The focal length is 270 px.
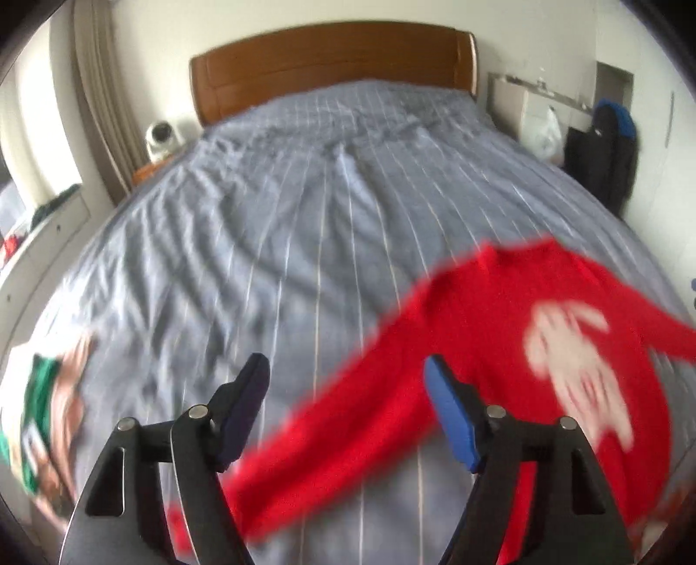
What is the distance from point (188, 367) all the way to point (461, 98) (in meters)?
1.61

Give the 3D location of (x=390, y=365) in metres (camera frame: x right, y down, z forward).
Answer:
(0.047, 0.077, 0.256)

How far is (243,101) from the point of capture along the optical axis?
49.27 inches

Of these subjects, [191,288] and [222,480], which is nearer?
[222,480]

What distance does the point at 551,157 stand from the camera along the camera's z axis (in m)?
1.14

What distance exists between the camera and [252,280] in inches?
14.11

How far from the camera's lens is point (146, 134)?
50.14 inches

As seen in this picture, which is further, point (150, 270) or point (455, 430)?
point (150, 270)

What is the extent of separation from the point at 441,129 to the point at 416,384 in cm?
101.6

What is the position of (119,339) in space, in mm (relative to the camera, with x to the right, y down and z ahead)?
(-342, 78, 299)

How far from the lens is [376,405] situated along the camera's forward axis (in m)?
0.23

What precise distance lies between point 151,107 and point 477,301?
7.577 ft

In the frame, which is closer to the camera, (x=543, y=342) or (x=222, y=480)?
(x=222, y=480)

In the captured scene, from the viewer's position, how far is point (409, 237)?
39.9 centimetres

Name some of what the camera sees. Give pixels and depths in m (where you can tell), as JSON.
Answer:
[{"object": "white sill", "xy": [27, 246]}, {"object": "brown wooden headboard", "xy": [331, 61], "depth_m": 1.101}, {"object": "grey striped bed cover", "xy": [283, 217], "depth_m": 0.459}]

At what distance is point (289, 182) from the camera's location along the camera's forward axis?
1.867 feet

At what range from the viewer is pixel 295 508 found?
0.534ft

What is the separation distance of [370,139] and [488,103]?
52.85 inches
